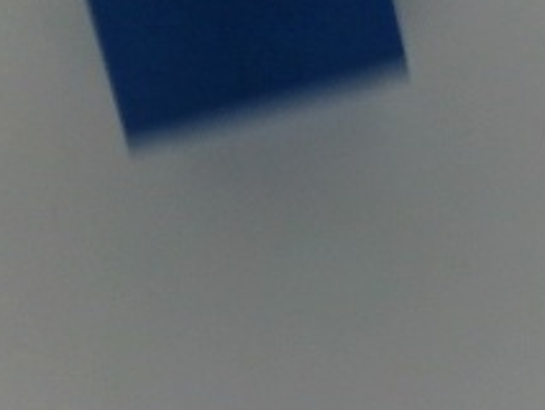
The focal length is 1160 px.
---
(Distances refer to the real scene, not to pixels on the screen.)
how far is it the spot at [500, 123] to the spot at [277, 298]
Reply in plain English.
The spot at [277, 298] lies at a distance from the spot at [500, 123] of about 6.1 cm.

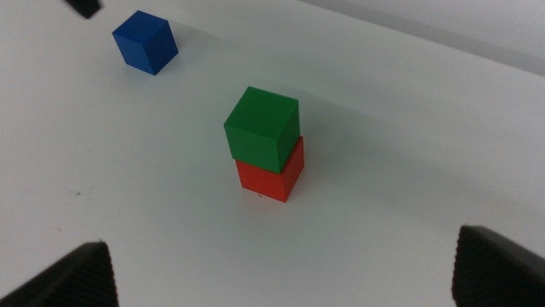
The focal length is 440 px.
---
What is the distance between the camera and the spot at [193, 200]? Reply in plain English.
The distance between the lens and the spot at [193, 200] is 45.2 cm.

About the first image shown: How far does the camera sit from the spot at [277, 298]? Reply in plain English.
Relative to the camera, the spot at [277, 298] sits at a depth of 25.3 cm.

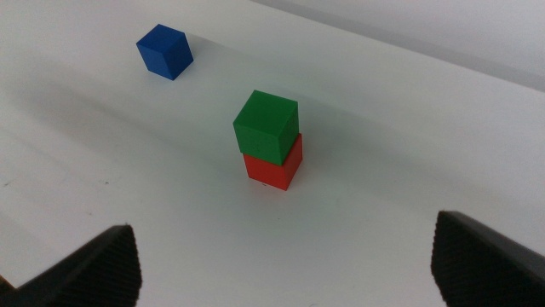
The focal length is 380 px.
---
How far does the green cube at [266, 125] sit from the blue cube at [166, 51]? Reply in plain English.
The actual distance between the blue cube at [166, 51] and the green cube at [266, 125] is close to 23.6 cm.

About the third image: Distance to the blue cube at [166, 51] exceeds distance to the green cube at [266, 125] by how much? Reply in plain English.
From the camera, the blue cube at [166, 51] is more distant than the green cube at [266, 125] by 15.3 cm.

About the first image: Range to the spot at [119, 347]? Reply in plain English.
The camera sees the spot at [119, 347] at a depth of 25.5 cm.

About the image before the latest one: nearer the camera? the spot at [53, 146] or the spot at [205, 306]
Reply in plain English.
Between the spot at [53, 146] and the spot at [205, 306], the one more in the foreground is the spot at [205, 306].

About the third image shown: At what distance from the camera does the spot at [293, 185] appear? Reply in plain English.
The z-distance from the camera to the spot at [293, 185] is 44.8 cm.

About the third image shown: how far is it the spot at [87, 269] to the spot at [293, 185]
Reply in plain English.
The real-world distance between the spot at [87, 269] and the spot at [293, 185] is approximately 36.2 cm.

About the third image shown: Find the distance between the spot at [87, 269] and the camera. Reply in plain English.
The range from the camera to the spot at [87, 269] is 9.3 cm.

